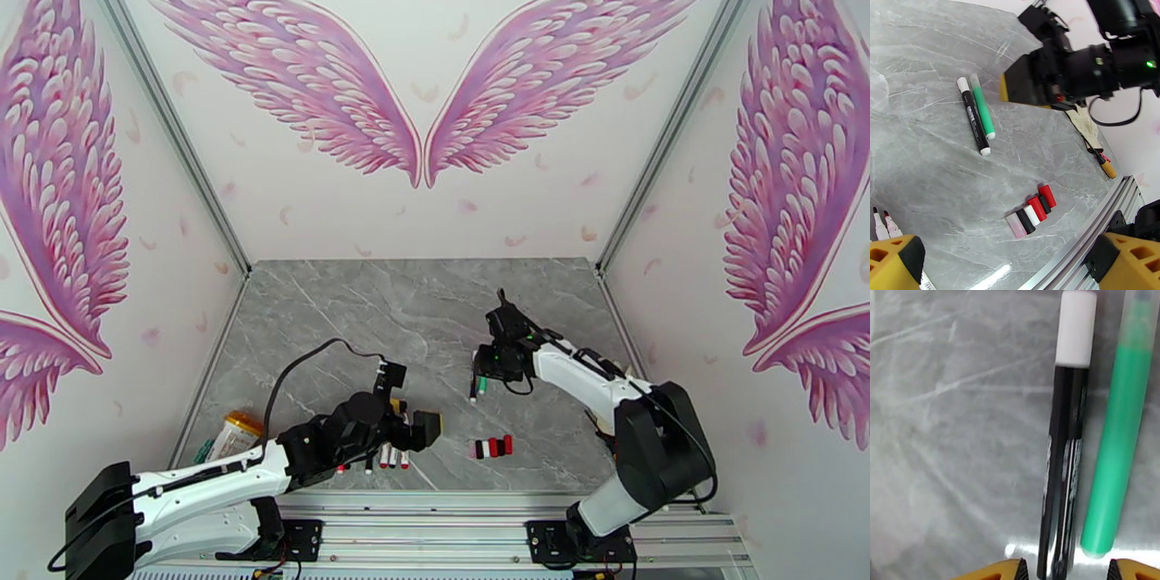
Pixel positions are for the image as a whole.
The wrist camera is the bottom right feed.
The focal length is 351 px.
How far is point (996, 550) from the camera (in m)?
0.177
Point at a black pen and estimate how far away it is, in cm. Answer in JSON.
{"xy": [1064, 461], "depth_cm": 14.7}
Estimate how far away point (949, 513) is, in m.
0.183
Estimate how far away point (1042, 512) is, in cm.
15.5
